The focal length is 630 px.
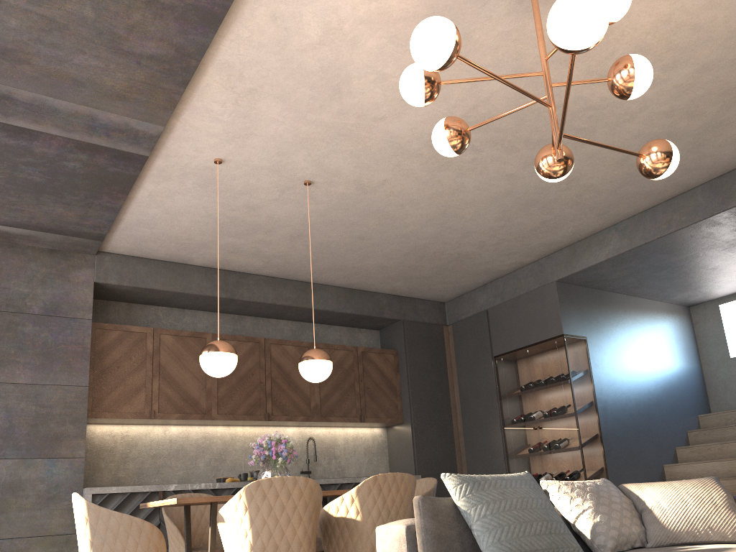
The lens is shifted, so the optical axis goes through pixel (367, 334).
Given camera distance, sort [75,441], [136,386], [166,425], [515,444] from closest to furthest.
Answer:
[75,441]
[136,386]
[166,425]
[515,444]

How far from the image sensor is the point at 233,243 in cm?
579

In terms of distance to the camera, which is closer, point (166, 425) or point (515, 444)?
point (166, 425)

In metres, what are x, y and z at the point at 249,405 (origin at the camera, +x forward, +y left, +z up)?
(6.32, 1.18, -0.71)

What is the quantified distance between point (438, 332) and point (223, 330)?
2589mm

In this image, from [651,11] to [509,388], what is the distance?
167 inches

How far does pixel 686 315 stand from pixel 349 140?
17.5 feet

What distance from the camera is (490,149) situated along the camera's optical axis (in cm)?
453

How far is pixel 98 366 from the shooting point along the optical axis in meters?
5.64

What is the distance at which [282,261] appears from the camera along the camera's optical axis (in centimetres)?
631

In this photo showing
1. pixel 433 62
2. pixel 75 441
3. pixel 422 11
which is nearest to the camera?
pixel 433 62

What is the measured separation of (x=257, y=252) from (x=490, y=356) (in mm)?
2862

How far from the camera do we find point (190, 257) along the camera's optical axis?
6.05m

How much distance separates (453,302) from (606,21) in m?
5.88

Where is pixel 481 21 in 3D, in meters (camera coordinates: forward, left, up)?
(3.31, -0.59, 1.63)

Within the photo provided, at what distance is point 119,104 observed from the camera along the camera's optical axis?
145 inches

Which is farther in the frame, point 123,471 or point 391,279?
point 391,279

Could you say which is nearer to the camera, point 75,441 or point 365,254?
point 75,441

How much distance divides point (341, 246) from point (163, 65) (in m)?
2.83

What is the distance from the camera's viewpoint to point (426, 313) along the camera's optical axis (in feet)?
25.3

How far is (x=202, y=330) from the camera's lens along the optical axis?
662 cm

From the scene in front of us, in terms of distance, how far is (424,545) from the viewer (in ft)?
8.54

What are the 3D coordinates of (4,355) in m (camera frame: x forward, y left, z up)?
(5.14, 2.94, -0.17)
